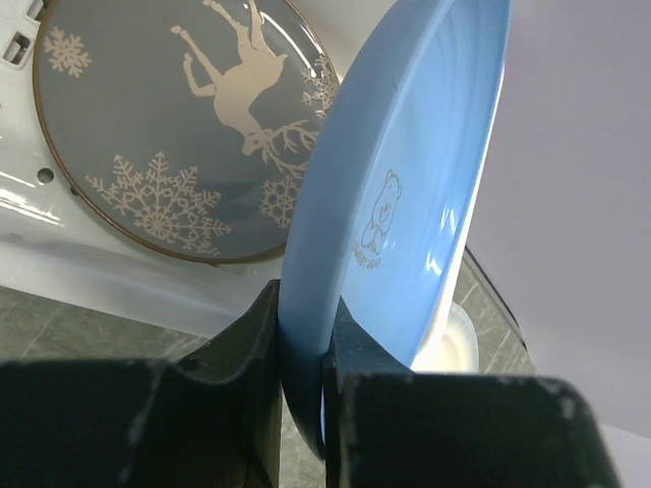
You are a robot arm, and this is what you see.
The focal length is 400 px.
Checking: how far is pixel 559,22 from my camera right now? I need it in millimeters. Number only.
292
What depth does the camera see pixel 236,455 at? I need it in millimeters. Number only.
65
Could you tell me how far apart pixel 104,161 and pixel 559,22 really are? I need it in millimeters. Number only.
334
what depth is pixel 25,337 at
I need it in millimeters. Number only.
259
Would you say pixel 291,279 or pixel 104,161 is farther from the camera?
pixel 104,161
